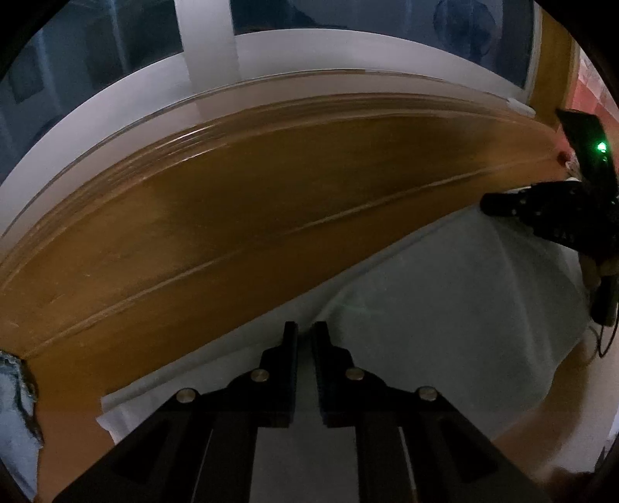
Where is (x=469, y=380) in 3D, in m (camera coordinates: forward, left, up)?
(0.129, -0.122, -0.086)

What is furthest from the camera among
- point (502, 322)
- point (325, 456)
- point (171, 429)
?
point (502, 322)

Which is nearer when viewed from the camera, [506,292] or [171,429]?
[171,429]

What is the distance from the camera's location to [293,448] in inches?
4.30

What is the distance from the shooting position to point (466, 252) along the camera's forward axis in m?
0.182

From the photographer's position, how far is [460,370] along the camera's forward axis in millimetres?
134

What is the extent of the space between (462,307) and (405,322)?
57 millimetres

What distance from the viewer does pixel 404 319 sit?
0.155 metres

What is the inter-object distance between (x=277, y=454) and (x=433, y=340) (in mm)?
130

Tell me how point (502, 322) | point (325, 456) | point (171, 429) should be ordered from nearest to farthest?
point (171, 429), point (325, 456), point (502, 322)

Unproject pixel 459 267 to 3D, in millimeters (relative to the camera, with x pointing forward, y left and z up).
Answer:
(175, -134, -3)

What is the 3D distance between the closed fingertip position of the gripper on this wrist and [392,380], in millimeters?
71

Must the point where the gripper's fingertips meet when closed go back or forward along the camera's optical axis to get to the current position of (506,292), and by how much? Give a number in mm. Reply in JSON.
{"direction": "forward", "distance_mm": 32}

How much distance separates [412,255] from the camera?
0.573 ft

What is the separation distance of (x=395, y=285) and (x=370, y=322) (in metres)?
0.034

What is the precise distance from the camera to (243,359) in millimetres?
132

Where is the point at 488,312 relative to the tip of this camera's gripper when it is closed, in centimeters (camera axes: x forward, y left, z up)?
(2.6, -15.8, -0.6)

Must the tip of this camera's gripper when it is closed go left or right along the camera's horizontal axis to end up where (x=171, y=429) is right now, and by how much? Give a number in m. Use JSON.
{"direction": "left", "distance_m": 0.045}

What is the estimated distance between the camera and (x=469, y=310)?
0.519 feet

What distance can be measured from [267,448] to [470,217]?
26.2 centimetres

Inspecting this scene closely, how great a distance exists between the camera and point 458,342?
0.145m

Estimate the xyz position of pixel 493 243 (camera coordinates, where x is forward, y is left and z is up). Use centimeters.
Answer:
(18.8, -19.5, 2.2)

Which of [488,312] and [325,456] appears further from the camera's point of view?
[488,312]

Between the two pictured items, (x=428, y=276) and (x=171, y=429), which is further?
(x=428, y=276)

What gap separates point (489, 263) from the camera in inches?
7.04

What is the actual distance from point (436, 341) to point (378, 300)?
55 mm

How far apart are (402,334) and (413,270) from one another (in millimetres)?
51
